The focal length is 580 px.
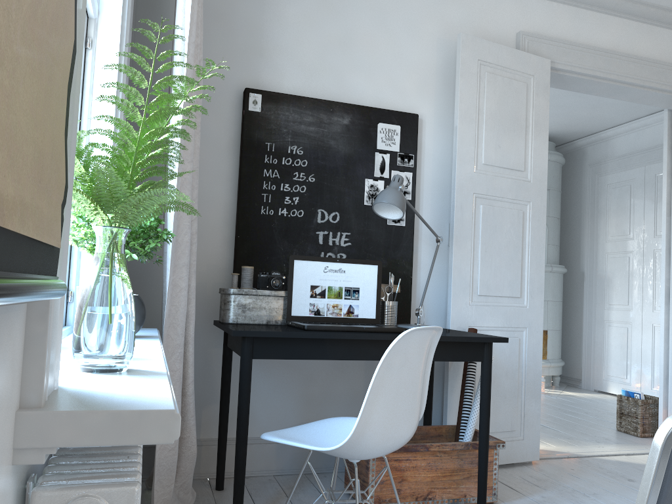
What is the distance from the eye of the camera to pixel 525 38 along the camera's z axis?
3427 mm

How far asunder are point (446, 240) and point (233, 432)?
1.53 m

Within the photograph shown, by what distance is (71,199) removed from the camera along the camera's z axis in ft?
2.77

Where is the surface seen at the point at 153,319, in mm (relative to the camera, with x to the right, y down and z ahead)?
(-864, 272, 2761)

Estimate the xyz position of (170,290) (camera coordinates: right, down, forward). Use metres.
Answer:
(-0.57, 0.09, 1.99)

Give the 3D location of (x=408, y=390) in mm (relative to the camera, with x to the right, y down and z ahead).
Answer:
(221, 388, 1773)

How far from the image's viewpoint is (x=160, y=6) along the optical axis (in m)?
2.82

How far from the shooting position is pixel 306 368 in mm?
2982

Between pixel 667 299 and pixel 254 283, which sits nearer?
pixel 254 283

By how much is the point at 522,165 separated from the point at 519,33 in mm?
804

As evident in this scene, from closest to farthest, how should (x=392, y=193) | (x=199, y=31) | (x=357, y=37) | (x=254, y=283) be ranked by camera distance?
(x=199, y=31) → (x=392, y=193) → (x=254, y=283) → (x=357, y=37)

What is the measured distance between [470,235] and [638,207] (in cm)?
359

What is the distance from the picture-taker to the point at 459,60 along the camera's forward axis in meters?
3.13

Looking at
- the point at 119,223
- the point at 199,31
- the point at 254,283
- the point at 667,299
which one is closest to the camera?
the point at 119,223

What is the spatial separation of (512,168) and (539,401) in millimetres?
1336

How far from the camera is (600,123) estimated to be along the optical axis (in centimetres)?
604

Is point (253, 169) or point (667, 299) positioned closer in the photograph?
point (253, 169)

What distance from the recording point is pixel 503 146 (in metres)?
3.25

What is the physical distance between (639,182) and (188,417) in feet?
17.5

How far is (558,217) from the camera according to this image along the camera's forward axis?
6.51 meters

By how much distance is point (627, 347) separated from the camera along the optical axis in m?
5.87

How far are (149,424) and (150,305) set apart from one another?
214 centimetres

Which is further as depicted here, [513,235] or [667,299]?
[667,299]
